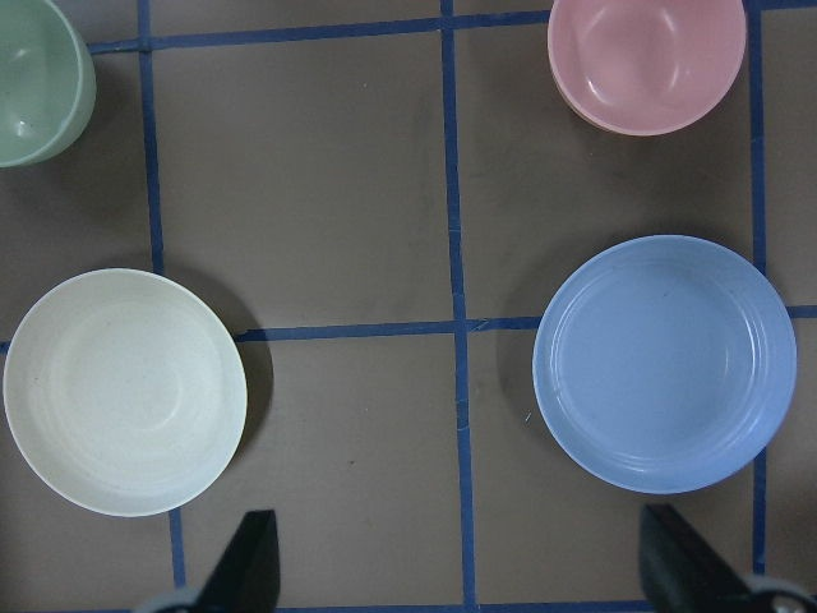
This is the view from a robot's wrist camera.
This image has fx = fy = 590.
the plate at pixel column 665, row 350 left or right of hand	right
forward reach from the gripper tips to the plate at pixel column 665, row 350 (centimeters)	31.7
